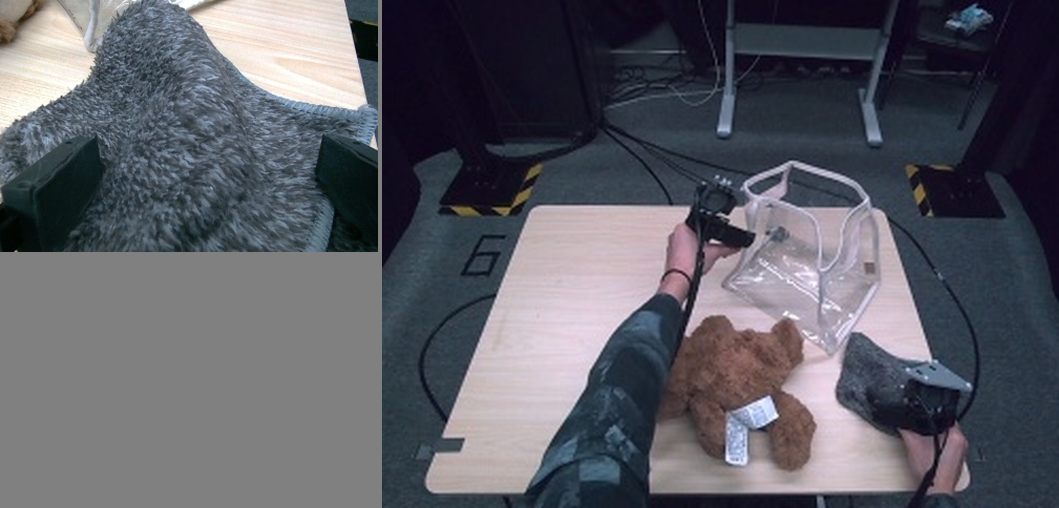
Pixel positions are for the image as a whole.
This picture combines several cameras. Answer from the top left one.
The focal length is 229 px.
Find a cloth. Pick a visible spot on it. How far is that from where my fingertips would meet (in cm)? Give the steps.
Where the fingertips would meet: at (205, 139), depth ≈ 11.2 cm
Cloth: at (186, 130), depth ≈ 7.5 cm
Forward = object depth − fingertip depth = 7.5 − 11.2 = -3.7 cm
Right of the fingertips ≈ -0.9 cm
Down from the fingertips ≈ -0.5 cm
Straight-line distance = √(forward² + right² + down²) = √((-3.7)² + (-0.9)² + (-0.5)²) = 3.8 cm
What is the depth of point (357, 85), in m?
0.147
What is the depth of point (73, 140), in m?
0.076
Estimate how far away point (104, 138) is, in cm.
8.8
